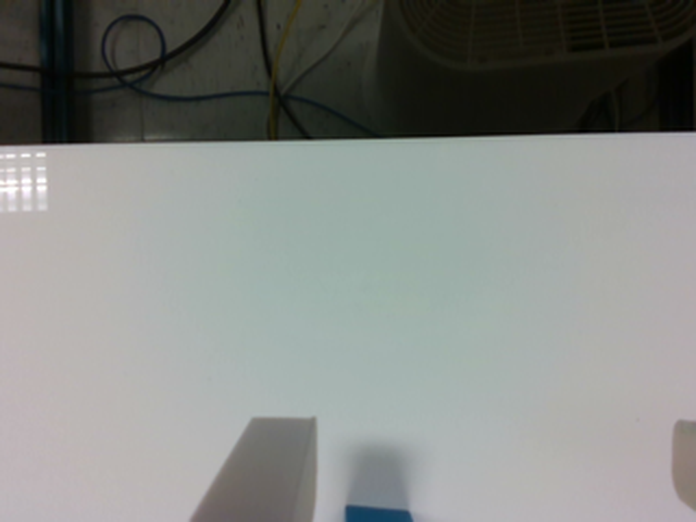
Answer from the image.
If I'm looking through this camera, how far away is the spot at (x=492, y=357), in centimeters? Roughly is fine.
Roughly 30 centimeters.
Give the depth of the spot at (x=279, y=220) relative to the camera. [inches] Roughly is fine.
That's 12 inches.
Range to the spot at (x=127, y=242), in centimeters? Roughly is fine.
Estimated at 29 centimeters.
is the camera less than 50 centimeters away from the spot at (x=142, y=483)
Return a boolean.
True
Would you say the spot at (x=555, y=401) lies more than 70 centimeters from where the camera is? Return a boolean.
False
